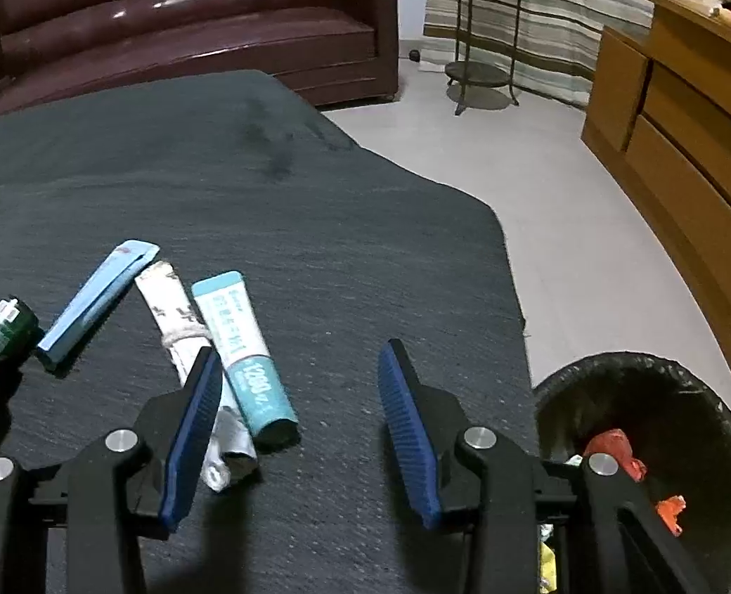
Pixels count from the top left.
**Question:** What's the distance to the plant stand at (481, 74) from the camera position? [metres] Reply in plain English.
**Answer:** Measured from the camera, the plant stand at (481, 74) is 1.571 meters away.

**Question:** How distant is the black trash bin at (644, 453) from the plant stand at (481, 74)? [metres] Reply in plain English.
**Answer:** In the real scene, the plant stand at (481, 74) and the black trash bin at (644, 453) are separated by 1.657 meters, point to point.

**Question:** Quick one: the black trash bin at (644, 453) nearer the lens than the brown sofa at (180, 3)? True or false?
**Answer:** true

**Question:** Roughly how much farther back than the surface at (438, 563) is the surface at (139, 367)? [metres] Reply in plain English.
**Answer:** The range offset of the surface at (139, 367) beyond the surface at (438, 563) is 0.043 meters.

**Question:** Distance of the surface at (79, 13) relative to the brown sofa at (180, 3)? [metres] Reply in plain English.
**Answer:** The real-world distance between the brown sofa at (180, 3) and the surface at (79, 13) is approximately 0.490 meters.

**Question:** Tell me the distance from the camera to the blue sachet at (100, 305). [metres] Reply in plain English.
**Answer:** In this image, the depth of the blue sachet at (100, 305) is roughly 0.169 meters.

